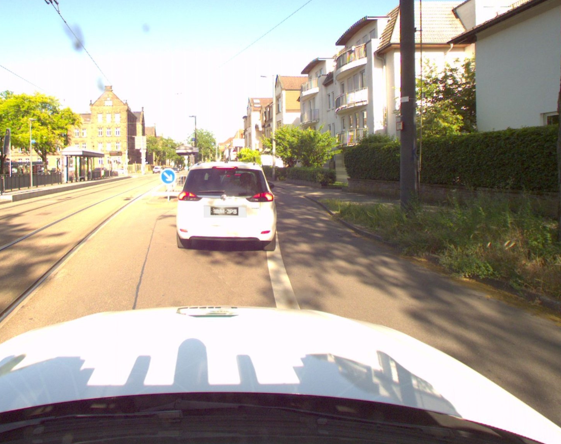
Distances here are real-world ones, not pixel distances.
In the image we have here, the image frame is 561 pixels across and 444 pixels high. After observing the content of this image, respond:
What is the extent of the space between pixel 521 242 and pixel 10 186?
22795 mm

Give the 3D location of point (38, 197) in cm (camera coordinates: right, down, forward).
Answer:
(-1302, -116, 1806)

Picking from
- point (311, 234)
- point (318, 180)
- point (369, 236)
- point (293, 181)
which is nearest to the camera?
point (369, 236)

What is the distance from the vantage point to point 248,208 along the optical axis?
6.38 meters

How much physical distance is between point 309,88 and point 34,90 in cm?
4106

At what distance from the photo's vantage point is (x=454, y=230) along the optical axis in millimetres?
6515

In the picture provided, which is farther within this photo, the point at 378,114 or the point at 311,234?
the point at 378,114

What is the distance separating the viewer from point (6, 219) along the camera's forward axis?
1017 centimetres

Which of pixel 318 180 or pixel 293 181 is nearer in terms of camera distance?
pixel 318 180

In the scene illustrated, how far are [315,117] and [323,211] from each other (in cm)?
2506

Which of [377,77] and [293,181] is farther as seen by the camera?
[293,181]

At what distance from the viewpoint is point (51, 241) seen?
7.24 metres

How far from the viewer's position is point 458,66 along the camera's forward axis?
20.5 m

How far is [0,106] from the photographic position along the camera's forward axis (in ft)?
146

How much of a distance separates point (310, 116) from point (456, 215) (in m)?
33.5

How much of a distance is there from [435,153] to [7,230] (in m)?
13.1

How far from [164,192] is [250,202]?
11900 mm

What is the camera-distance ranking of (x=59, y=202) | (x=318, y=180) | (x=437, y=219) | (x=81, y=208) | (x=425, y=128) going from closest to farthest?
(x=437, y=219)
(x=81, y=208)
(x=59, y=202)
(x=425, y=128)
(x=318, y=180)

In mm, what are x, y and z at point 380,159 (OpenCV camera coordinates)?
(4000, -2680, 16618)

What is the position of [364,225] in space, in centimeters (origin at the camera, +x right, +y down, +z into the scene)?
(189, 3, 972)

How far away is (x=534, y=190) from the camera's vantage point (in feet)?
22.1

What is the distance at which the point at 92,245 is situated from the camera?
272 inches

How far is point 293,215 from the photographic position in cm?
1206
